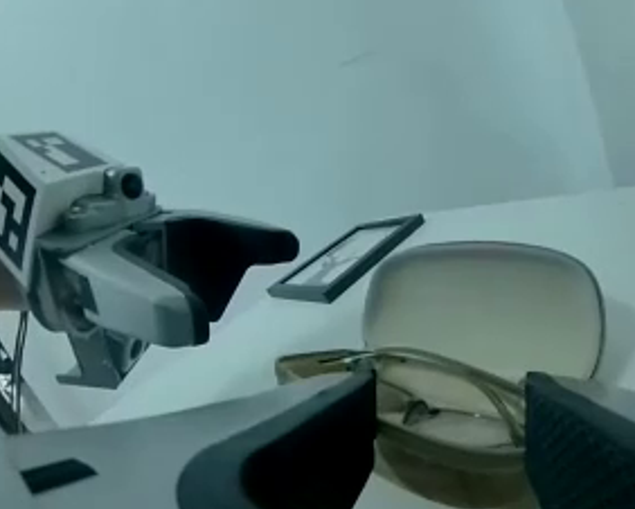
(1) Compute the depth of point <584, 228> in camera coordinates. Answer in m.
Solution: 0.247 metres
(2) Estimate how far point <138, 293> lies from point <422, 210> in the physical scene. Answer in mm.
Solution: 626 millimetres
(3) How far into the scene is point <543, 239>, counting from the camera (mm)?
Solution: 271 millimetres
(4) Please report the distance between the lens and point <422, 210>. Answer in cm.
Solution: 68.1 centimetres
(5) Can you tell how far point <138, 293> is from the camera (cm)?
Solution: 13.2 centimetres
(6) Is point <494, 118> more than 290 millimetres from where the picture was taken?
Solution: yes
